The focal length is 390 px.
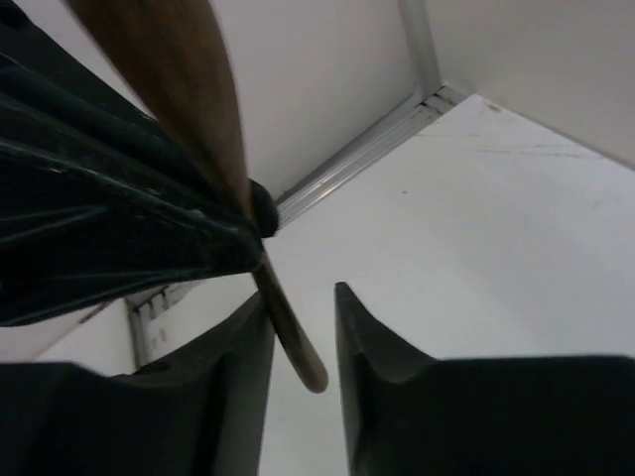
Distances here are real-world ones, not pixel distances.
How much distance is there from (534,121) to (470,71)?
0.444ft

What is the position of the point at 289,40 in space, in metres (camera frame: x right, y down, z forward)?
(-0.048, -0.319, 0.619)

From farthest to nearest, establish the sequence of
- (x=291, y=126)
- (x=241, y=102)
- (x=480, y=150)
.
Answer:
(x=291, y=126), (x=241, y=102), (x=480, y=150)

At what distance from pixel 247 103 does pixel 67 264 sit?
600 mm

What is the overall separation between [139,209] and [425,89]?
2.549 ft

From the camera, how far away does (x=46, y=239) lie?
98 millimetres

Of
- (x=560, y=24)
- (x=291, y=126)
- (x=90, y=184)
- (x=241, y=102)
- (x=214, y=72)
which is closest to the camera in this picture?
(x=214, y=72)

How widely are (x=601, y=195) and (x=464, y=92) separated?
31.2 centimetres

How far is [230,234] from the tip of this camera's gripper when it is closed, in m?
0.064

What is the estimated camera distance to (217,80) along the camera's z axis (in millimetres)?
66

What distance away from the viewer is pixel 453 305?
0.471m

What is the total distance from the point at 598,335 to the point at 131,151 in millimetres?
458

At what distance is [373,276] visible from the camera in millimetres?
542

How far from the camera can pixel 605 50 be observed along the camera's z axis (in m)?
0.407

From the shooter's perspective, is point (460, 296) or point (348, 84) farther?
point (348, 84)

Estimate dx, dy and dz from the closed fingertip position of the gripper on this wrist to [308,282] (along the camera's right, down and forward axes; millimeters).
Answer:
(-12, 42, 433)

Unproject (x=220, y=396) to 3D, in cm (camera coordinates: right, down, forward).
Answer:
(-1.7, 2.6, 6.6)

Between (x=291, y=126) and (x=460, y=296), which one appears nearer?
(x=460, y=296)

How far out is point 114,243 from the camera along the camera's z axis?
0.097 metres

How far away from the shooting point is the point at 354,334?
0.092 m

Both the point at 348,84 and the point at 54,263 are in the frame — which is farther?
the point at 348,84

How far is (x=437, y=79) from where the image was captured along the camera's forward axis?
2.424ft

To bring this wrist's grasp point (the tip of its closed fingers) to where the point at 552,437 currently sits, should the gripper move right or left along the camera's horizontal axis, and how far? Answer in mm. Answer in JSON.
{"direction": "right", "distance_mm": 23}

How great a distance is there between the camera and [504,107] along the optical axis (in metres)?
0.620

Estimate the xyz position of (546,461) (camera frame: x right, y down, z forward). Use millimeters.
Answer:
(17, 16, 29)

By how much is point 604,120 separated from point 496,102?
0.191m

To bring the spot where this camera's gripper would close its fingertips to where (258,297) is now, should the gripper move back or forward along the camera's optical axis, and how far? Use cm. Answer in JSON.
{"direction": "back", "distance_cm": 2.6}
